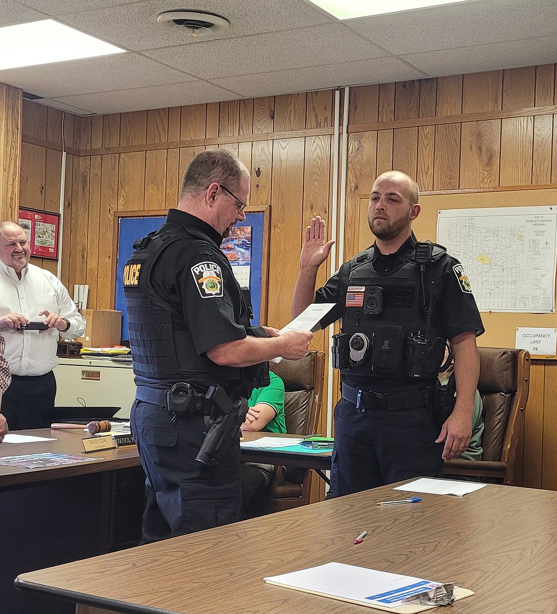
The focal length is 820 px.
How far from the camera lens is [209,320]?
2254mm

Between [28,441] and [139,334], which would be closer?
[139,334]

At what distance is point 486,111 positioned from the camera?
4965mm

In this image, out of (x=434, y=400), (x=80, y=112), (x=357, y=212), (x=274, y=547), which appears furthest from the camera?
(x=80, y=112)

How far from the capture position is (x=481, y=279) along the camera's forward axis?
4.90 m

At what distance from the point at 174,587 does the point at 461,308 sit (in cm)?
192

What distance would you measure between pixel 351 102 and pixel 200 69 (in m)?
1.02

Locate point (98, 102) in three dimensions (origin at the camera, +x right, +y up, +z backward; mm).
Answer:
(-1313, 1492, -6016)

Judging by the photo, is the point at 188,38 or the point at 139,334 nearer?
the point at 139,334

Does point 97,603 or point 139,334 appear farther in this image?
point 139,334

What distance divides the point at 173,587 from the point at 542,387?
3827 mm

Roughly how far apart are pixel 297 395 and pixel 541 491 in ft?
7.24

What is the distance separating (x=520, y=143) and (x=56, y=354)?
10.4 ft

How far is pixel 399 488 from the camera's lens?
229 cm

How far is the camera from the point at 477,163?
196 inches

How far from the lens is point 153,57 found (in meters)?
4.89

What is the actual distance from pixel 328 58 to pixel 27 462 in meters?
3.11

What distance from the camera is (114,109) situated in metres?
6.20

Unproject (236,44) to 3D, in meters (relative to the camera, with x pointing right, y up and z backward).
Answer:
(-0.23, 1.46, -4.59)

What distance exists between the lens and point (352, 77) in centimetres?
520

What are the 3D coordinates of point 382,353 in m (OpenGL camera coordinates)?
(0.37, -0.17, -2.97)

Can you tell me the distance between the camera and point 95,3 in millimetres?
4062

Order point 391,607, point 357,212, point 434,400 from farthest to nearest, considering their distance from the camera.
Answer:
point 357,212, point 434,400, point 391,607
